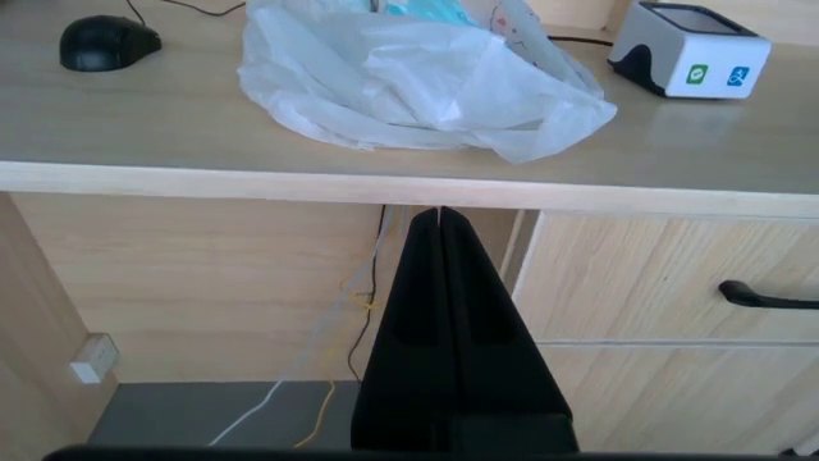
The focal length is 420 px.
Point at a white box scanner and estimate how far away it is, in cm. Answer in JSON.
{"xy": [686, 53], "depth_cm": 37.7}
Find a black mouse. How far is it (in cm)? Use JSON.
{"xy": [106, 42], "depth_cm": 35.5}
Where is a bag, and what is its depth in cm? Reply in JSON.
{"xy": [476, 97], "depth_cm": 20.5}
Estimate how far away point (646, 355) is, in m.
0.380
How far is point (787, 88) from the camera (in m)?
0.405
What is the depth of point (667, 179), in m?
0.268
